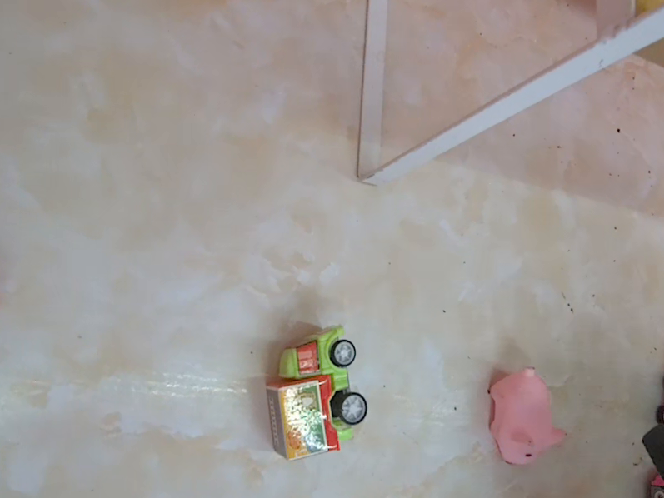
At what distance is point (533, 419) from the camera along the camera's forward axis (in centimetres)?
30.2

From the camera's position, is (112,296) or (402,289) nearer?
(112,296)

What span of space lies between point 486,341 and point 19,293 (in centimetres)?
22.6

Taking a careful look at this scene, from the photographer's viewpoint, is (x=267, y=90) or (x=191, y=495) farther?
(x=267, y=90)

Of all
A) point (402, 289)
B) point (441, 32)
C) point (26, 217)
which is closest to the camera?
point (26, 217)

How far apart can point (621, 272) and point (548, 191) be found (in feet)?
0.260

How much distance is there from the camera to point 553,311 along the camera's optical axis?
335mm

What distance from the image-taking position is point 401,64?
31.4cm

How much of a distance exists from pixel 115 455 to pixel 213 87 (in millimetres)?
156

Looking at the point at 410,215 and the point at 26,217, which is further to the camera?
the point at 410,215

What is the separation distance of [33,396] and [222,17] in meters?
0.176

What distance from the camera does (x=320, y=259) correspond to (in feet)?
0.910

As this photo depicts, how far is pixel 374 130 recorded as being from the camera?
11.81 inches

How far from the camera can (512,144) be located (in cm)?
33.9

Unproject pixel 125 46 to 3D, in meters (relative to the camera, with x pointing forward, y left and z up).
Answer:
(0.255, 0.089, 0.083)

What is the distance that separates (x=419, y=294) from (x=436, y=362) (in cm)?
3.5

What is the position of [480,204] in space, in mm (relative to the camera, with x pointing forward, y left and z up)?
(323, -88, 24)

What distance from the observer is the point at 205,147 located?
26.2 cm

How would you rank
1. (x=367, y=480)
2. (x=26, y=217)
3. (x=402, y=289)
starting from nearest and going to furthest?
(x=26, y=217) → (x=367, y=480) → (x=402, y=289)

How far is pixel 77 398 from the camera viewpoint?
22.8 cm

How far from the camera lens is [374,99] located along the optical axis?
0.993ft

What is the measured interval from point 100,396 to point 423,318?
157 mm

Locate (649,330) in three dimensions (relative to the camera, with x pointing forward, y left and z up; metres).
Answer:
(0.368, -0.220, -0.053)
